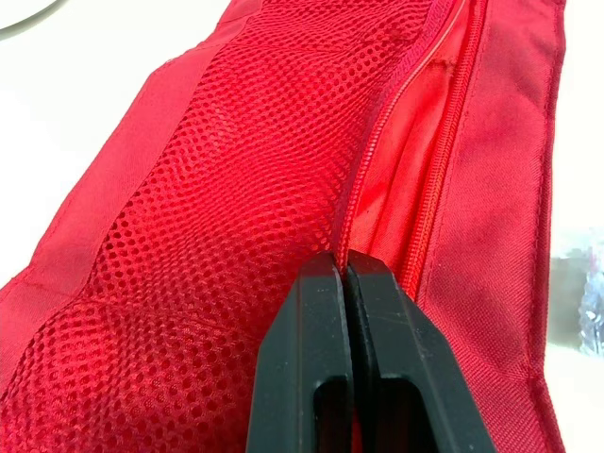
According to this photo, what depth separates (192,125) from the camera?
0.144 m

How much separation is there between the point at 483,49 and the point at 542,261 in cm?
8.9

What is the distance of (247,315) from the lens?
99mm

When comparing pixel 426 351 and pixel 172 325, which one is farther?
pixel 172 325

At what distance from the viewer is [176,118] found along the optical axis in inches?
5.89

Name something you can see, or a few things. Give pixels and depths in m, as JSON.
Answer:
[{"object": "zipper", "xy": [431, 193], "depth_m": 0.117}]

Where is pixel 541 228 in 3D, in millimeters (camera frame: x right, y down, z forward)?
(79, 1, 122)

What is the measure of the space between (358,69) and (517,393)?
11.6 centimetres

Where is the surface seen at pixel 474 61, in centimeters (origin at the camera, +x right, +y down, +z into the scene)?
(6.6, -6.3, 14.1)

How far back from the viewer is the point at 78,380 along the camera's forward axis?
10.0 centimetres

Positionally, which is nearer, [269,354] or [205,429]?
[269,354]

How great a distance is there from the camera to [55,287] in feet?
0.405

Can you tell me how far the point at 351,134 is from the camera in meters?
0.121

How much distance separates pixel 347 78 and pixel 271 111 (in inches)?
1.22

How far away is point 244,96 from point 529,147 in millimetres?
110

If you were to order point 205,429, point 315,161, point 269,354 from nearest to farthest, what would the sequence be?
point 269,354 < point 205,429 < point 315,161

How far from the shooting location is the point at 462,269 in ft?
0.376

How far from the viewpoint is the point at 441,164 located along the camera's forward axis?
12.2 centimetres
